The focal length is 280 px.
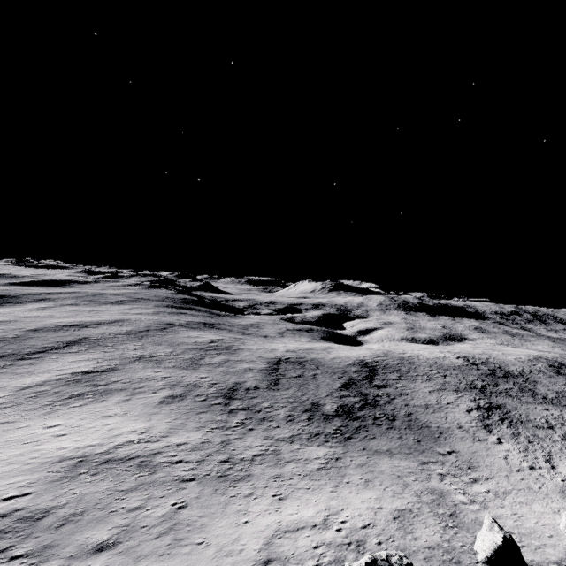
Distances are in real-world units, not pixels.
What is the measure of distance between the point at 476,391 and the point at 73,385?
64.4 m

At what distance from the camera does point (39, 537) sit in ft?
46.5

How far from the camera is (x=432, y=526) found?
18484mm

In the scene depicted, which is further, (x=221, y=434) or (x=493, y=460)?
(x=493, y=460)

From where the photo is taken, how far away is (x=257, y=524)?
16500 mm

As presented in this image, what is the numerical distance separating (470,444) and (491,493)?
969 cm

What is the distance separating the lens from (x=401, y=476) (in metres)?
25.5

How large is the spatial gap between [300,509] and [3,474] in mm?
20173

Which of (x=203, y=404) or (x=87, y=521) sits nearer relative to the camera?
(x=87, y=521)

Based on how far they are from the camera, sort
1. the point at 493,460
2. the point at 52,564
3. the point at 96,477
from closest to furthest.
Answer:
the point at 52,564, the point at 96,477, the point at 493,460

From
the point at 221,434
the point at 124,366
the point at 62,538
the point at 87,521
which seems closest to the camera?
the point at 62,538

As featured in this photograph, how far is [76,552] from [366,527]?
15729 millimetres

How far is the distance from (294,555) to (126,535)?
8.78 metres

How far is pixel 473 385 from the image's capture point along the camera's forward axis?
52750 millimetres

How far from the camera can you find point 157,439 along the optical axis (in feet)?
84.0

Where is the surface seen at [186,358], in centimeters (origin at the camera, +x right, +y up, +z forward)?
(-1827, -1427, 5341)

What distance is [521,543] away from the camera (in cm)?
1770

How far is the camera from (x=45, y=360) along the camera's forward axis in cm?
4938

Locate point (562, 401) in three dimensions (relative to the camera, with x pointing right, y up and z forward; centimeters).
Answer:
(4772, -2028, 4825)

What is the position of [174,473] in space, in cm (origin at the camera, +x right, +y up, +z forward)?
(-793, -1394, 2070)

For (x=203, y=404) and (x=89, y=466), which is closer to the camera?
(x=89, y=466)

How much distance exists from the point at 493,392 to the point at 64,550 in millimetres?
60449

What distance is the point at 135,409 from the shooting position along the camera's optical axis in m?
32.5
